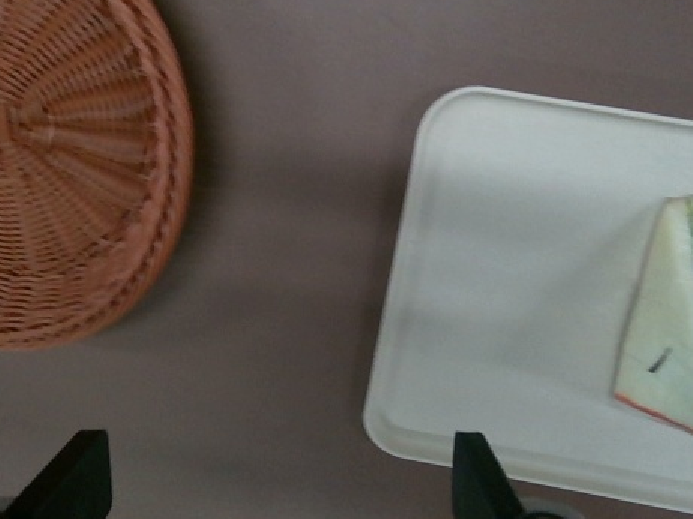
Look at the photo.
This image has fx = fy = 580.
In the left-right direction, how far is the tray at x=507, y=275 from the fingers?
right by 131 mm

How far in front of the end effector tip, along its axis, is the tray at x=507, y=275?
222 mm

